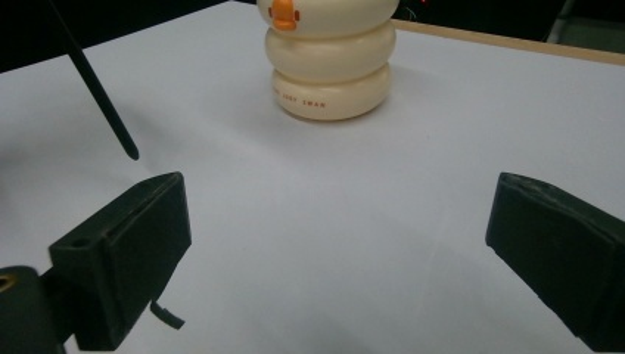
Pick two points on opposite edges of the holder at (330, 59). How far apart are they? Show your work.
Physical size ≈ 8.9 cm
Opposite edges: (269, 60), (388, 60)
Size in the image = 388 - 269 = 119 px
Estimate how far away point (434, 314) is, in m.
0.140
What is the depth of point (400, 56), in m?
0.347
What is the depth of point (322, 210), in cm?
19.0
